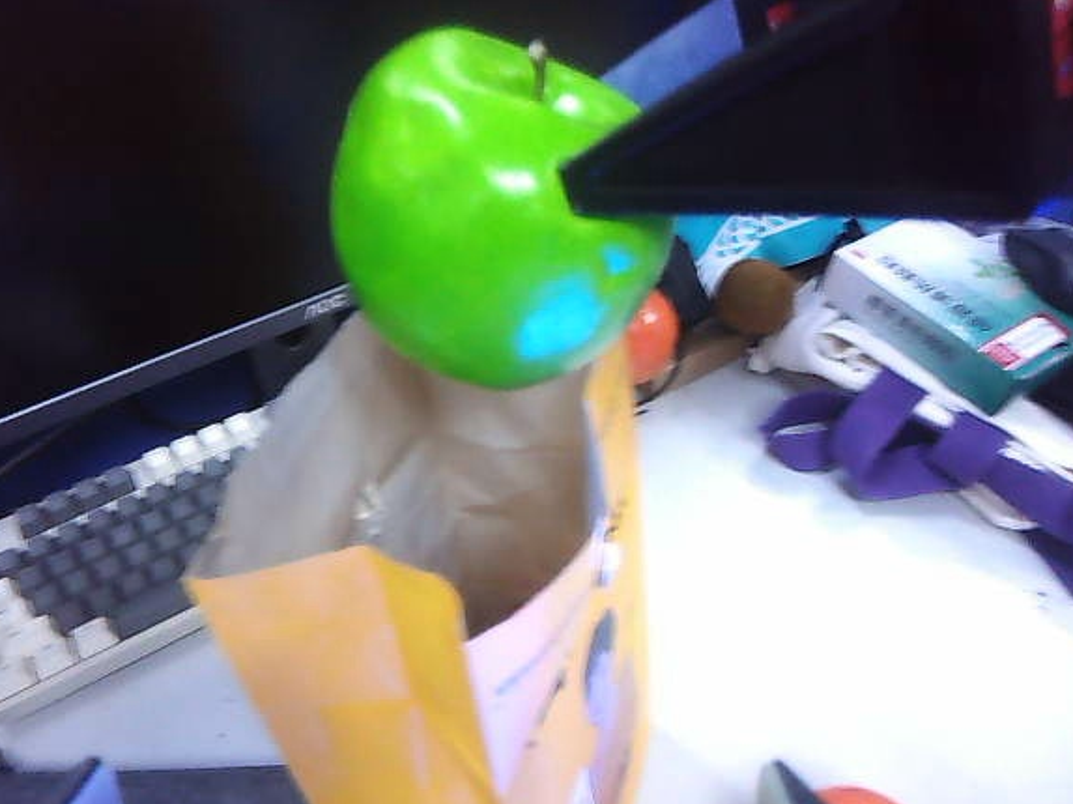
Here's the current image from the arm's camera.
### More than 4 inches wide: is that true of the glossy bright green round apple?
No.

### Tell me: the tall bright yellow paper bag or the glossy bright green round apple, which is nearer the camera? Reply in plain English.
The glossy bright green round apple is nearer.

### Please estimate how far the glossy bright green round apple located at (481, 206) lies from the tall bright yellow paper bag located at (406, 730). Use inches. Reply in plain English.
It's about 6.3 inches.

